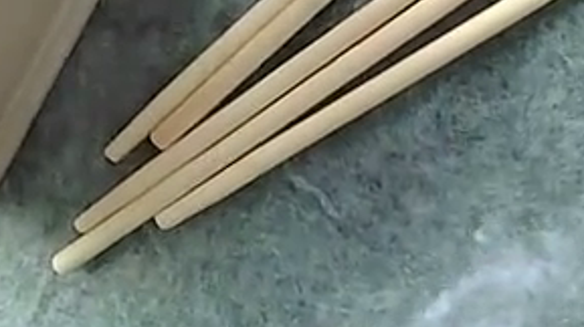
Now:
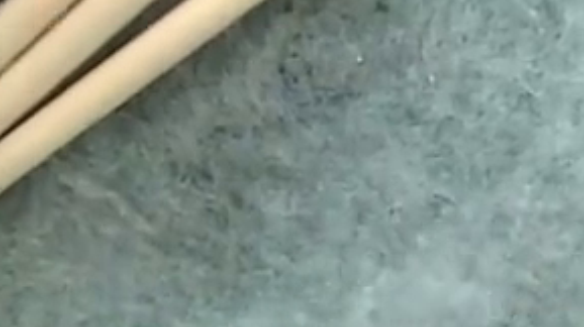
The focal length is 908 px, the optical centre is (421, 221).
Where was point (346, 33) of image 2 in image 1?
[480, 98]
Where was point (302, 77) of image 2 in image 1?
[449, 124]
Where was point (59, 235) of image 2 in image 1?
[277, 217]
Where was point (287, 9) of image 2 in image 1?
[448, 80]
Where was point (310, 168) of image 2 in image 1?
[445, 184]
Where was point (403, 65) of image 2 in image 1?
[513, 121]
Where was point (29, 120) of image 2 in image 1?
[281, 134]
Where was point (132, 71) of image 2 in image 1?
[350, 105]
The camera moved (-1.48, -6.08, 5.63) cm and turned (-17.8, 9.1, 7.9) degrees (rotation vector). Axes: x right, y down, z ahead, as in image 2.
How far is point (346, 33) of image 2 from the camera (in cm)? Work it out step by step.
Same point in image 1: (480, 98)
Lens distortion: small
Without the rotation = (480, 98) rotated by (17.8, -9.1, -7.9) degrees = (293, -211)
Parallax in y = -211 − 33 = -244 px
Pixels from centre = -211 − 221 = -432 px
Depth = (focal length × move down − pixels from centre × move ahead) ÷ parallax = (908 × (-6.08) − (-432) × 5.63) ÷ (-244) = (-5520.64 − (-2432.16)) ÷ (-244) = -3088.48 ÷ (-244) = 12.7 cm
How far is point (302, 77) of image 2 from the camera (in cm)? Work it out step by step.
Same point in image 1: (449, 124)
Lens distortion: small
Without the rotation = (449, 124) rotated by (17.8, -9.1, -7.9) degrees = (264, -176)
Parallax in y = -176 − 77 = -253 px
Pixels from centre = -176 − 221 = -397 px
Depth = (focal length × move down − pixels from centre × move ahead) ÷ parallax = (908 × (-6.08) − (-397) × 5.63) ÷ (-253) = (-5520.64 − (-2235.11)) ÷ (-253) = -3285.53 ÷ (-253) = 13.0 cm
